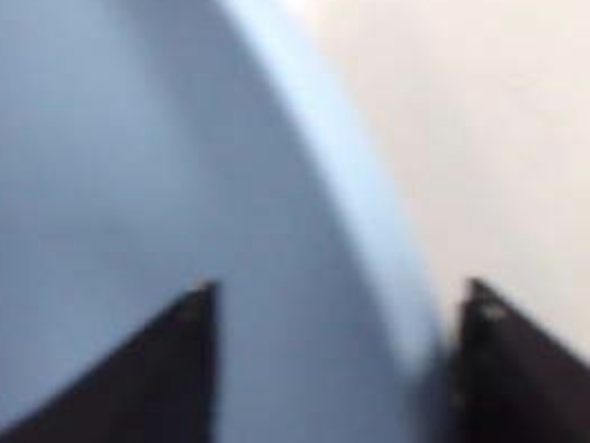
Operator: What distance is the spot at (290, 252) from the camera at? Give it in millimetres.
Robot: Approx. 155 mm.
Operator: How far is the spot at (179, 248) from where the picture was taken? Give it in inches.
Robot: Approx. 7.1 in.
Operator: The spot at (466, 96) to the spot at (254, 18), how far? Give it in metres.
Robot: Approx. 0.142 m.
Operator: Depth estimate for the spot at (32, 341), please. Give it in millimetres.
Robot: Approx. 209 mm.
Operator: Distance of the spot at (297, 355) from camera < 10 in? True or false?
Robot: True.
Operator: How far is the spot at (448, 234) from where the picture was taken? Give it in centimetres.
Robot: Approx. 26.9 cm.
